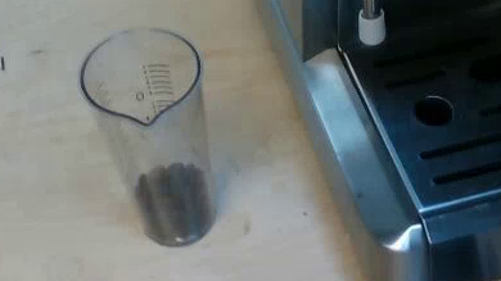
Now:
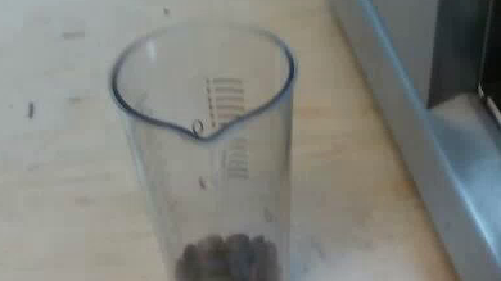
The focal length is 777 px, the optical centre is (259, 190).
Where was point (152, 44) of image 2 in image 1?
[103, 51]
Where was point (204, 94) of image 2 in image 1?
[142, 78]
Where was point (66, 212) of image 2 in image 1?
[45, 149]
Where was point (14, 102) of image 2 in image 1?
out of view
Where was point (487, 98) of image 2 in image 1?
[343, 53]
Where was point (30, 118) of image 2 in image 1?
[3, 71]
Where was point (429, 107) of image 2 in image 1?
[304, 60]
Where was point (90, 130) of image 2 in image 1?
[53, 79]
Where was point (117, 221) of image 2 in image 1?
[85, 154]
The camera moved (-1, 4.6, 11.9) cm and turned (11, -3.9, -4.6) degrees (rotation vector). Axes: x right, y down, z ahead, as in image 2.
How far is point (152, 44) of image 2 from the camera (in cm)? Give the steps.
Same point in image 1: (103, 51)
Lens distortion: small
Without the rotation = (103, 51) rotated by (-11, 3.9, 4.6) degrees = (165, 193)
Shift in y = 193 - 44 = 149 px
Pixels from centre = 193 - 190 = 3 px
Depth = (focal length * move down - pixels from centre * move ahead) / shift = (777 * 4.6 - 3 * 11.9) / 149 = (3574.2 - 35.7) / 149 = 3538.5 / 149 = 23.7 cm
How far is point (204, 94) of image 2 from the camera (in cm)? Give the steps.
Same point in image 1: (142, 78)
Lens distortion: small
Without the rotation = (142, 78) rotated by (-11, 3.9, 4.6) degrees = (200, 221)
Shift in y = 221 - 94 = 127 px
Pixels from centre = 221 - 190 = 31 px
Depth = (focal length * move down - pixels from centre * move ahead) / shift = (777 * 4.6 - 31 * 11.9) / 127 = (3574.2 - 368.9) / 127 = 3205.3 / 127 = 25.2 cm
